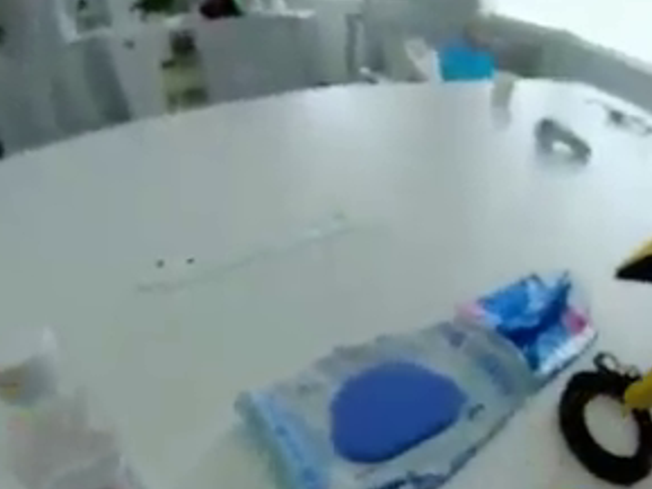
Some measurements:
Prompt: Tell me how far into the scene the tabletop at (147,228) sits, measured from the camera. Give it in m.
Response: 0.562 m

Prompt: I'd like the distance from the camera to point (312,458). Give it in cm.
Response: 29.7 cm

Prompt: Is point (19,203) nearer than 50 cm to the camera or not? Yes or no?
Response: no

